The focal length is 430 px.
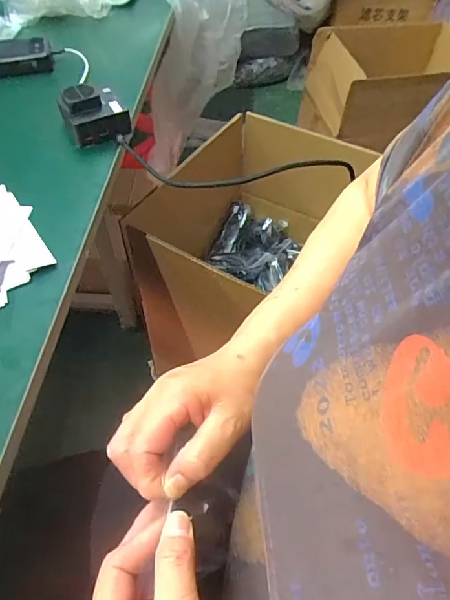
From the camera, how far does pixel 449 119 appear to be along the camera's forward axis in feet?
0.676

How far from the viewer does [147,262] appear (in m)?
0.664

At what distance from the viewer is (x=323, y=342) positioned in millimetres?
210

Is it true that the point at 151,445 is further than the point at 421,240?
Yes

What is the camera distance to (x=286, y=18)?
2033mm

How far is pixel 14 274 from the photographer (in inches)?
15.90

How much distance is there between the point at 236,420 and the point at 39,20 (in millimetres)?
829

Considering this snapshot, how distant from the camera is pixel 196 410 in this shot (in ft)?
0.930

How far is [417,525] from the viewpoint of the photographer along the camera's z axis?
5.68 inches

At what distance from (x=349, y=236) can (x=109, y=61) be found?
30.15 inches

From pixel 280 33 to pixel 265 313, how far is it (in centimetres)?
228.7

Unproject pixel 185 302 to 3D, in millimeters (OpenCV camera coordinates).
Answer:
(-61, 3, 656)

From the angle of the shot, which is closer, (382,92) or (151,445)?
(151,445)

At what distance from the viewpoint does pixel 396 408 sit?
0.164 metres

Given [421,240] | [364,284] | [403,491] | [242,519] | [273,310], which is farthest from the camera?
[273,310]

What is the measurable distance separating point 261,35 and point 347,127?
42.85 inches

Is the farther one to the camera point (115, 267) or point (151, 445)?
point (115, 267)

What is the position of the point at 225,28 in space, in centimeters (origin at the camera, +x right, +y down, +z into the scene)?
(0.2, -65.9, 103.3)

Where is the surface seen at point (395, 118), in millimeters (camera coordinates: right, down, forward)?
(567, -603, 1418)

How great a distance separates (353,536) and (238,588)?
0.540 feet

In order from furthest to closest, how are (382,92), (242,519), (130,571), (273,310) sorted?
(382,92), (273,310), (242,519), (130,571)

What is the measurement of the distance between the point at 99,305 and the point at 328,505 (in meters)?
1.101

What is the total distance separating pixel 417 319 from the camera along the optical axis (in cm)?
16.4
